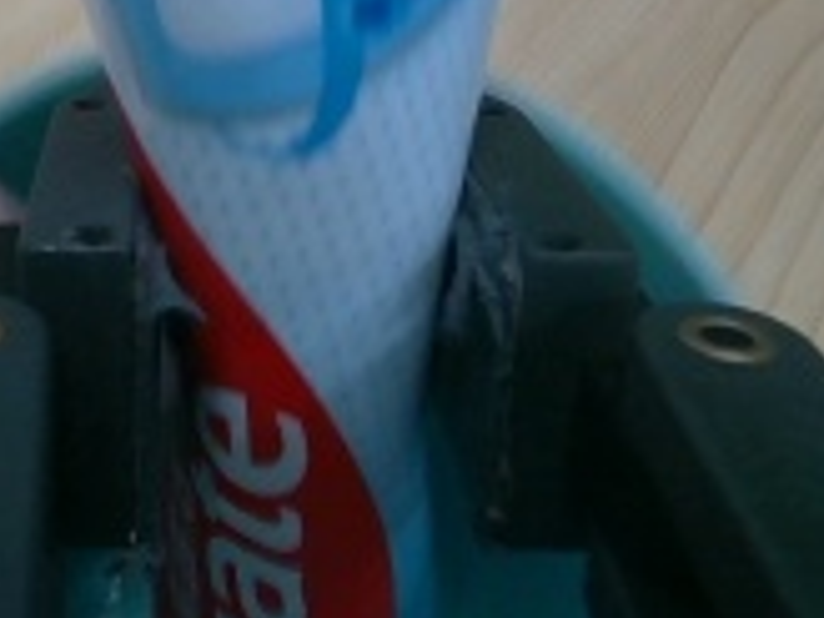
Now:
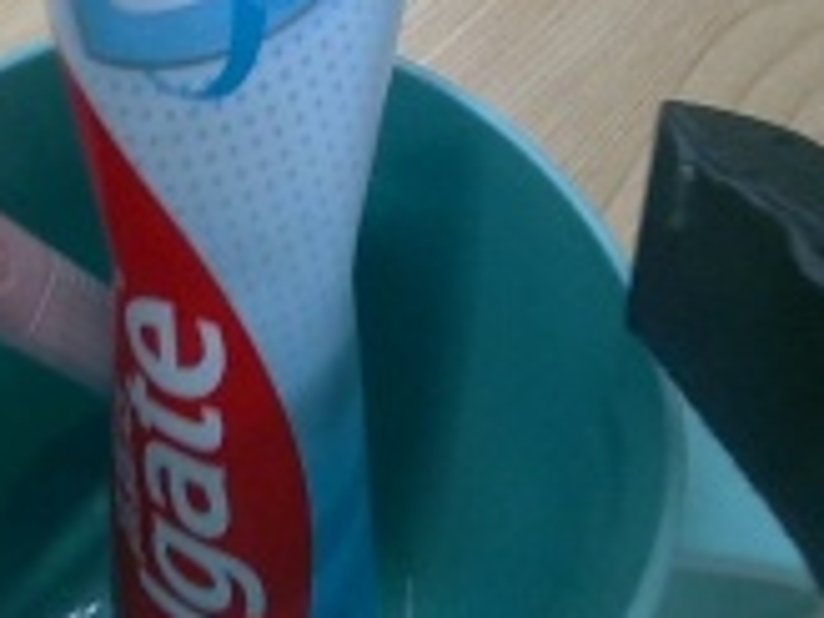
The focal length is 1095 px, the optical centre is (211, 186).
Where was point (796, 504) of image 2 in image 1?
on the gripper
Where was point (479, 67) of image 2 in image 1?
[510, 52]
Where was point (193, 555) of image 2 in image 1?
out of view
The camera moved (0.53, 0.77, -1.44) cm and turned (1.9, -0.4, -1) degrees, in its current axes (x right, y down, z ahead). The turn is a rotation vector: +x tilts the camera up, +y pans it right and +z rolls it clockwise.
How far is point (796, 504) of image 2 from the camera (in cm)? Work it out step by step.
Match in image 1: it moves with the camera, so can't triangulate
Depth by eye ≈ 7.8 cm
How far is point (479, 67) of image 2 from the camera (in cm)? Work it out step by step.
Match in image 1: (510, 52)
Lens distortion: small
With the camera's turn undone = (510, 52) rotated by (-1.9, 0.4, 1) degrees = (519, 94)
Parallax in x = 519 - 479 = 40 px
Pixels from centre = 519 - 211 = 308 px
Depth = (focal length * move right - pixels from centre * move ahead) / parallax = (1095 * 0.53 - 308 * (-1.44)) / 40 = (580.35 - (-443.52)) / 40 = 1023.87 / 40 = 25.6 cm
